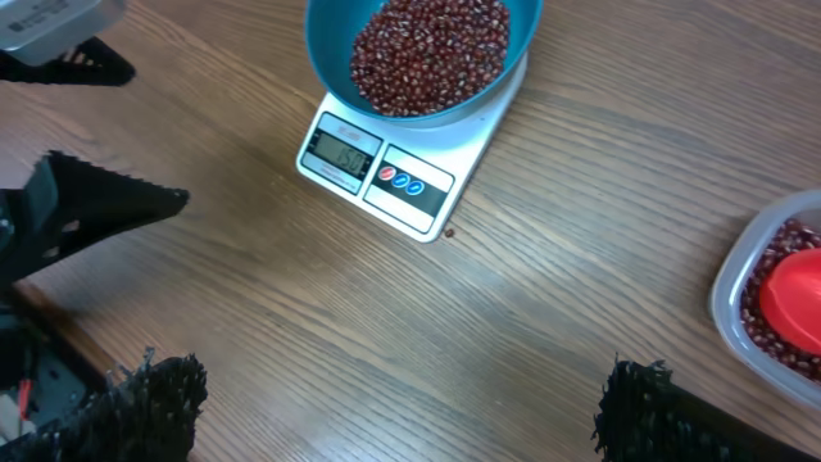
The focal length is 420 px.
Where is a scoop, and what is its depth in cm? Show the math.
Pixel: (790, 289)
Endpoints: (790, 256), (790, 342)
Apparent size = 342 − 256 = 86 px
True size ≈ 5.3 cm
Distance from the camera = focal length × true size ÷ apparent size = 420 × 5.3 ÷ 86 = 25.9 cm
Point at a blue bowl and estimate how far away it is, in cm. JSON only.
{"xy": [340, 30], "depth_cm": 33.6}
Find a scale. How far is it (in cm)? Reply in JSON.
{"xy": [394, 167], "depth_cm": 36.2}
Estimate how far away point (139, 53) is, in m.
0.48
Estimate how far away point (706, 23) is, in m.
0.33
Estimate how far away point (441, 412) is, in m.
0.35
